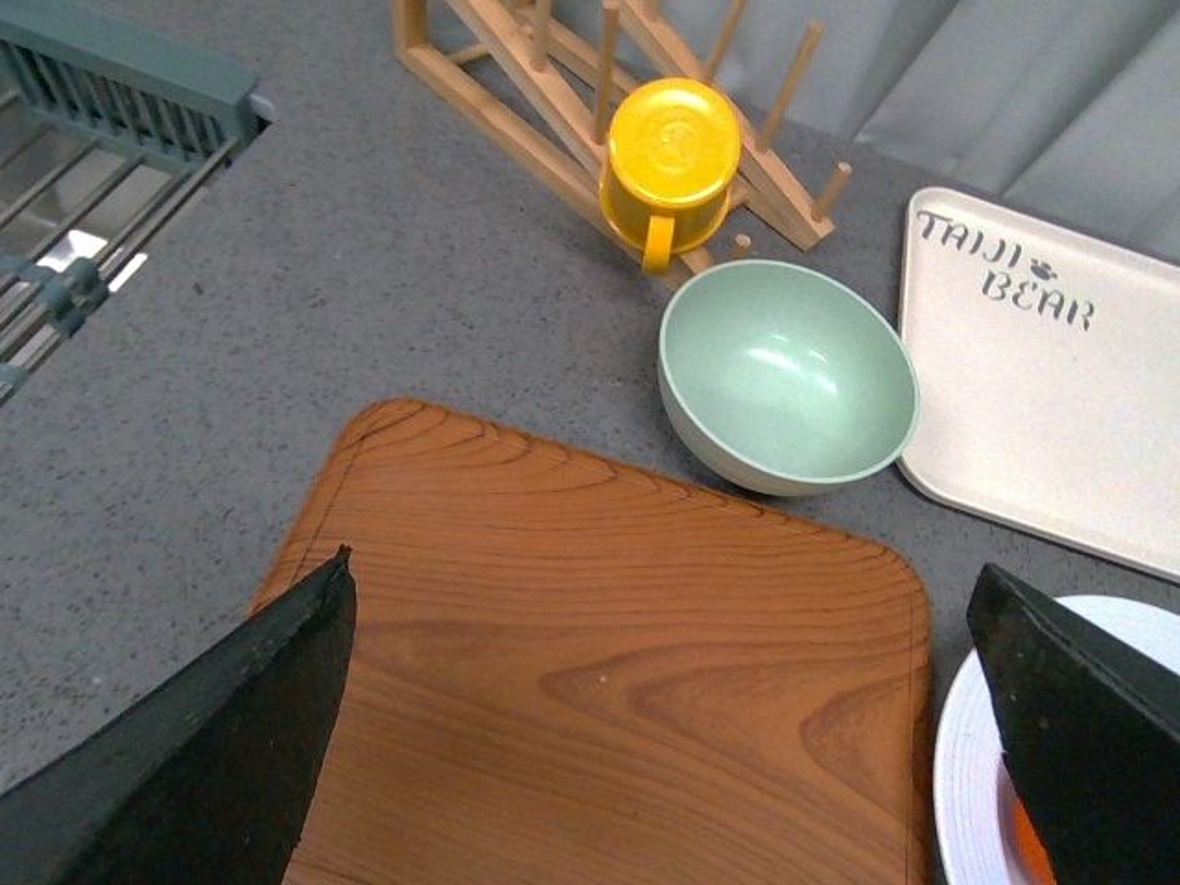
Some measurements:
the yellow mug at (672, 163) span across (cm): 6.5
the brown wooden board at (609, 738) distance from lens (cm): 30.7
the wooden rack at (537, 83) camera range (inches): 17.2
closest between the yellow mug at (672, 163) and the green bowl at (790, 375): yellow mug
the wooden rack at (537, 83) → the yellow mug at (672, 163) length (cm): 12.8
